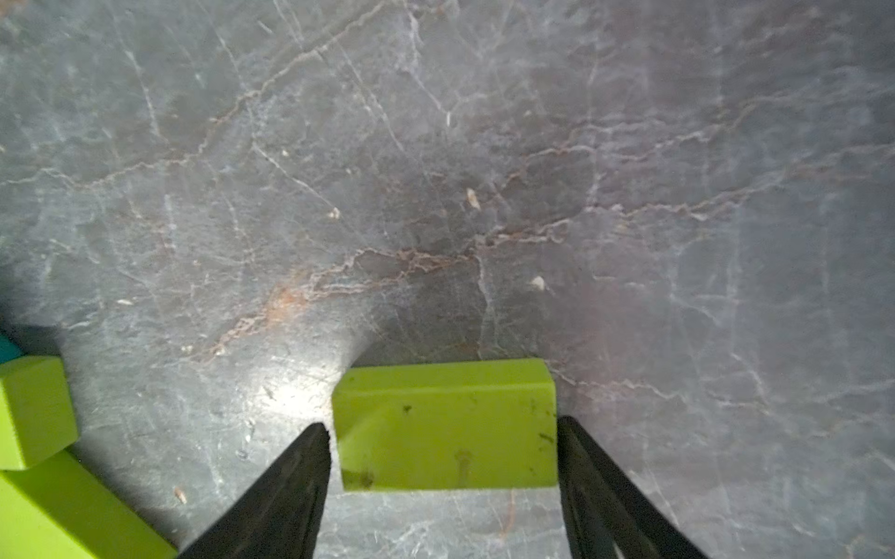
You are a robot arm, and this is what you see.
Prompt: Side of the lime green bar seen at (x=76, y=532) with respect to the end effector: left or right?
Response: Left, no doubt.

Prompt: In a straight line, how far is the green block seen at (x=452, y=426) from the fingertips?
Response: The green block seen at (x=452, y=426) is 16 millimeters away.

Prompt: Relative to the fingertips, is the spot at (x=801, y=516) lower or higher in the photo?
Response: In the photo, the spot at (x=801, y=516) appears lower than the fingertips.

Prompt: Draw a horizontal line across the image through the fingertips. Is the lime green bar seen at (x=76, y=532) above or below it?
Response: In the image, the lime green bar seen at (x=76, y=532) is below the fingertips.

